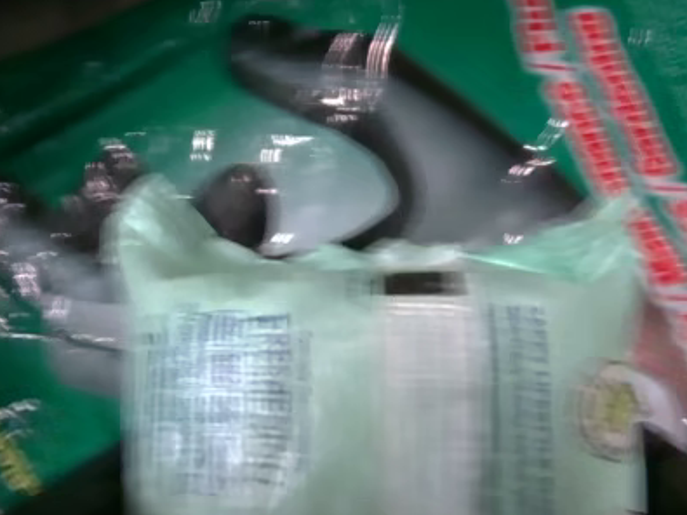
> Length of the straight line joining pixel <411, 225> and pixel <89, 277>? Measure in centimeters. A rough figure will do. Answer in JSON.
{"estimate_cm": 6}
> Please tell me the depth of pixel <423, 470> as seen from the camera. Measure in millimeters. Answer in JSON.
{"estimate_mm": 78}
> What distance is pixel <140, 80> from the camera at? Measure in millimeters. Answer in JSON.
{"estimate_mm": 105}
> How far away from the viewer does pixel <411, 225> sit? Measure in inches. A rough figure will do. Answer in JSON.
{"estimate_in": 4}
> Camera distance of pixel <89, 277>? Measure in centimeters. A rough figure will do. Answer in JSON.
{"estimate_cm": 10}
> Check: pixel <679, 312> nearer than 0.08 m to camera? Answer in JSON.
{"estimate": false}
